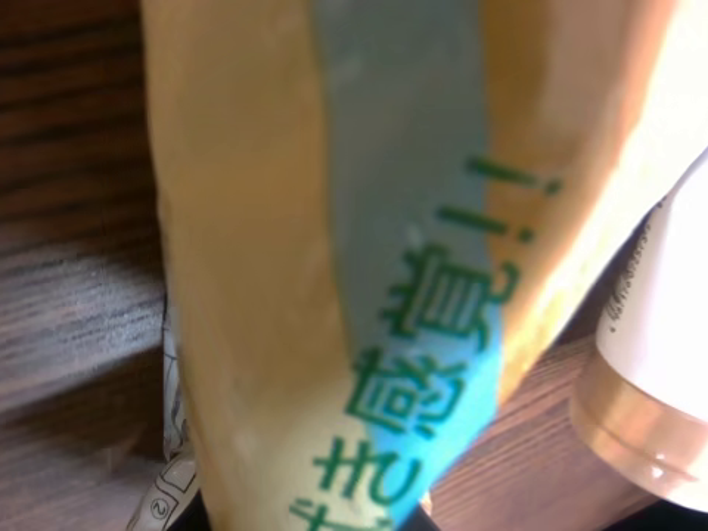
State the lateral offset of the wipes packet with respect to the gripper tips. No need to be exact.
right 15mm
